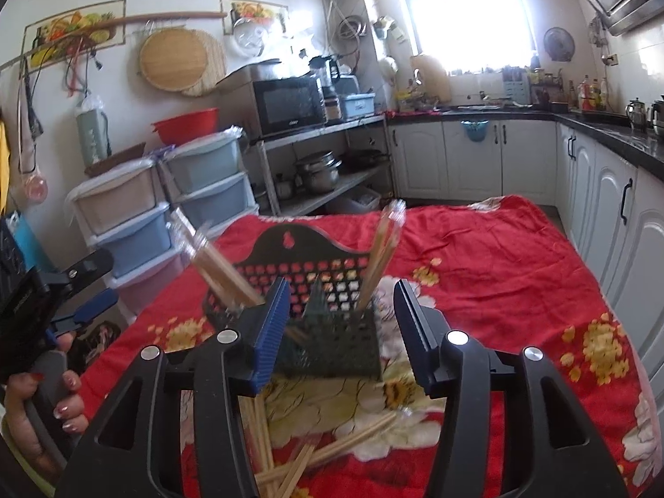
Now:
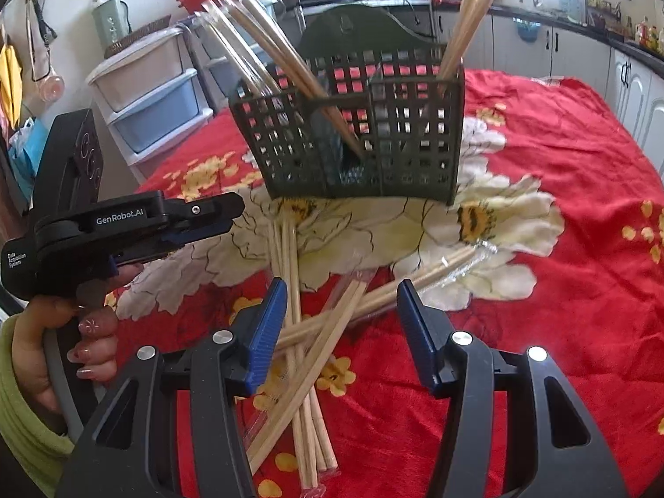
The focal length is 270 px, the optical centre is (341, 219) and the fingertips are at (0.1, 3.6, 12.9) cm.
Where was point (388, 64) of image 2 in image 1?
[324, 272]
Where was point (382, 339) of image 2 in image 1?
[328, 477]
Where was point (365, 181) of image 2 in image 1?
[312, 367]
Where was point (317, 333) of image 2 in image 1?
[284, 475]
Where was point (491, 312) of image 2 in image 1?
[406, 457]
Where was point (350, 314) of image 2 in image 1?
[305, 464]
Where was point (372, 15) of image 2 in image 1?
[308, 231]
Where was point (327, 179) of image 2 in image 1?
[283, 361]
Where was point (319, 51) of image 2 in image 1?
[268, 260]
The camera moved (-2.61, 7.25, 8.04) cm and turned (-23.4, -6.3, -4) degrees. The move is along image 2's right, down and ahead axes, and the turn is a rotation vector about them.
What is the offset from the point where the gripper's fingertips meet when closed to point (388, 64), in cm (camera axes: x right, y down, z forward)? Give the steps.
Match in image 1: (324, 272)
Lens distortion: too large to triangulate
Estimated depth ≈ 20.3 cm
Right of the camera ≈ 4.0 cm
Down from the camera ≈ -13.4 cm
Offset = (right, down, depth) - fingertips = (4.0, -13.4, 20.3) - (0.1, 3.6, 12.9) = (3.9, -17.0, 7.4) cm
Between the fingers? no
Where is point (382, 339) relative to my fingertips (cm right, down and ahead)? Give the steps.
Match in image 1: (328, 477)
Lens distortion: too large to triangulate
Estimated depth ≈ 14.1 cm
Right of the camera ≈ 2.3 cm
Down from the camera ≈ 6.8 cm
Offset = (right, down, depth) - fingertips = (2.3, 6.8, 14.1) - (0.1, 3.6, 12.9) = (2.2, 3.2, 1.2) cm
Between the fingers? no
